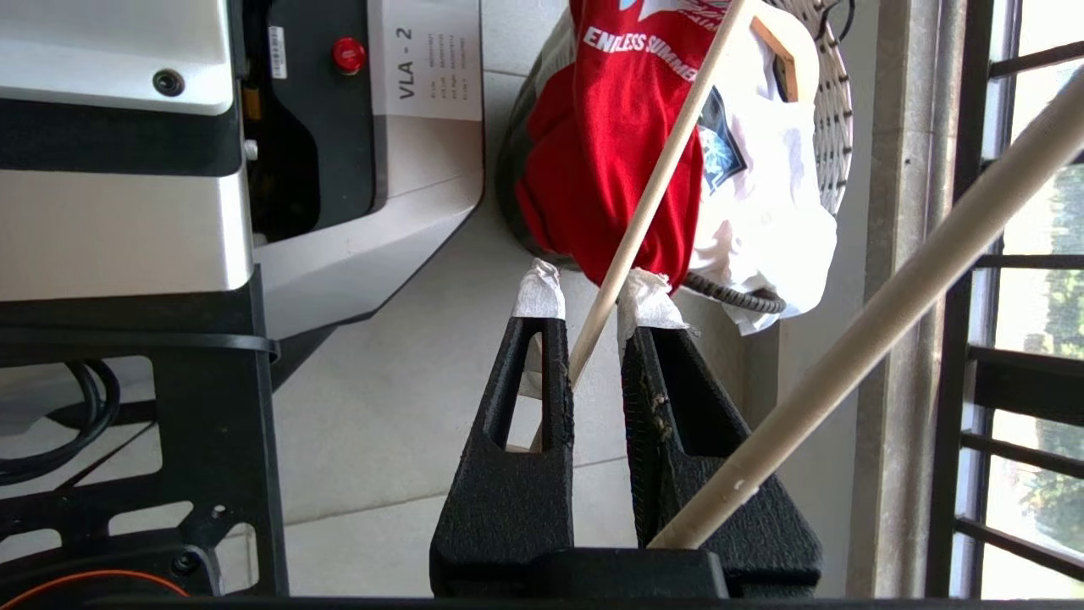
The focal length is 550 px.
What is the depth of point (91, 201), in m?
0.226
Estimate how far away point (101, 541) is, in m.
0.234
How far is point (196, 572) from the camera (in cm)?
23.8
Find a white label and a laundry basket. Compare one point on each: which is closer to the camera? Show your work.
White label: at (423, 30), depth ≈ 48.4 cm
Laundry basket: at (833, 115), depth ≈ 60.2 cm
Compare the depths: 48.4 < 60.2
Closer: white label
